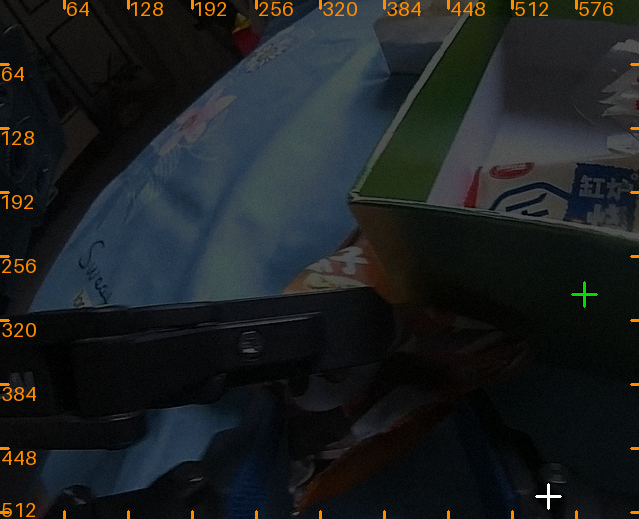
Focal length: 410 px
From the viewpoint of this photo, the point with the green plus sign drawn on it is 0.078 metres away.
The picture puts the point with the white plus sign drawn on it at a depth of 0.060 metres.
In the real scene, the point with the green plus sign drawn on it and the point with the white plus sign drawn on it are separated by 0.046 metres, point to point.
